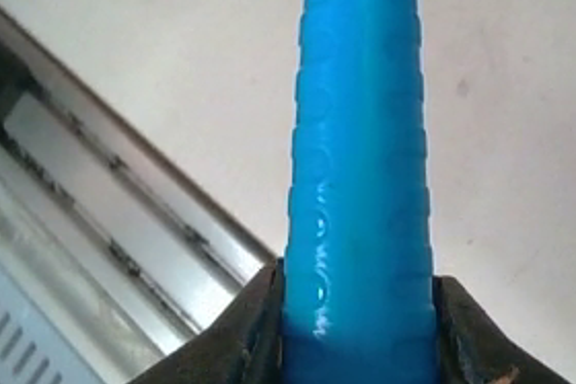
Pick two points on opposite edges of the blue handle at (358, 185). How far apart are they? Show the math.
Real span: about 1.9 cm
Edges: (293, 185), (424, 185)
Span in pixels = 424 - 293 = 131 px
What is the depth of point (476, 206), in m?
0.313
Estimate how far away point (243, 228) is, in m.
0.348
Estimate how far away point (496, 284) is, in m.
0.304
